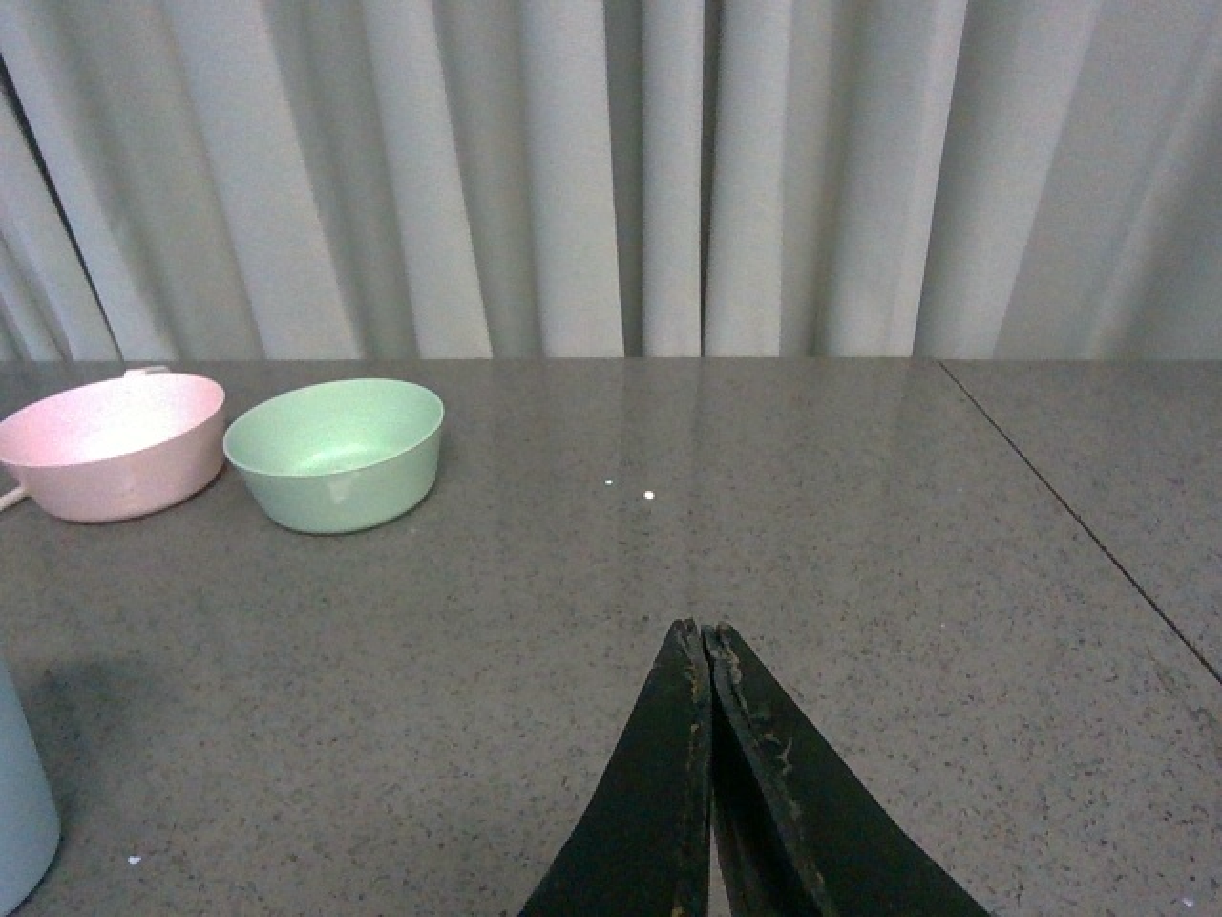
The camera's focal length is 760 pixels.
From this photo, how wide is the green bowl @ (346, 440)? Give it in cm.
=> Approximately 11.0 cm.
